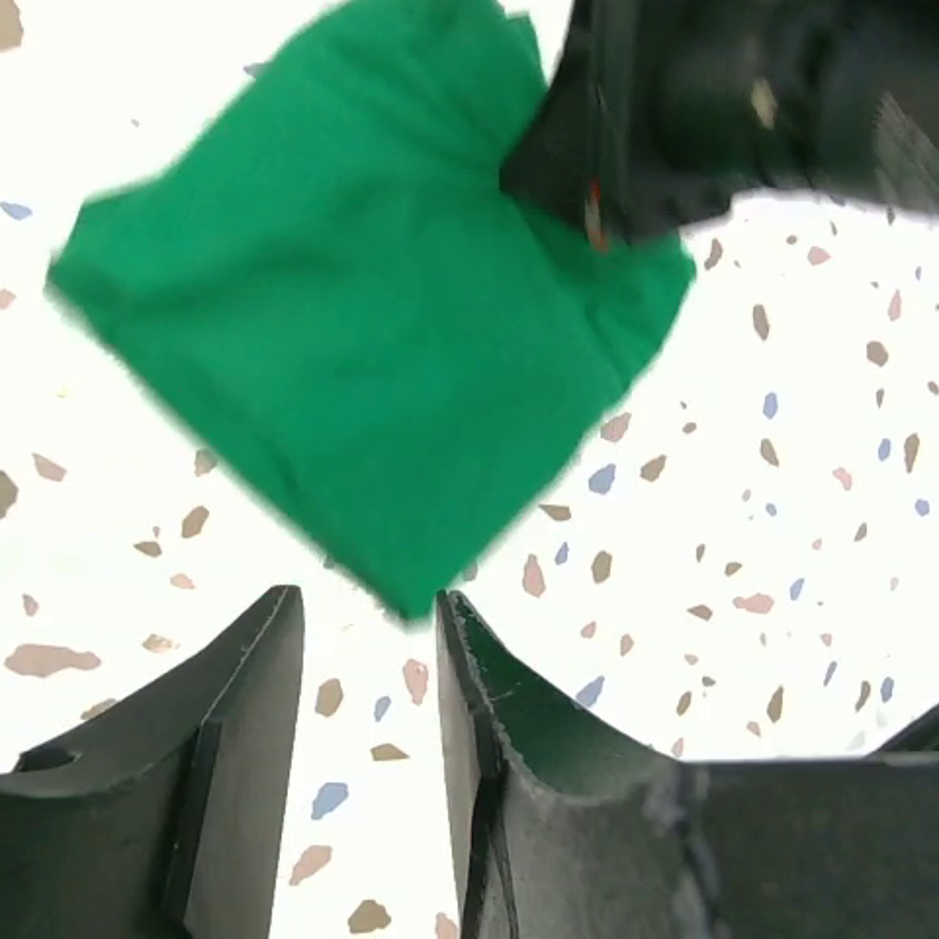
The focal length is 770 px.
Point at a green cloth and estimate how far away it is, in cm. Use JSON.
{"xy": [386, 341], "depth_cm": 31.2}
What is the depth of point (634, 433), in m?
0.377
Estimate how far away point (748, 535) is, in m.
0.410
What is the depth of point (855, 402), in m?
0.445
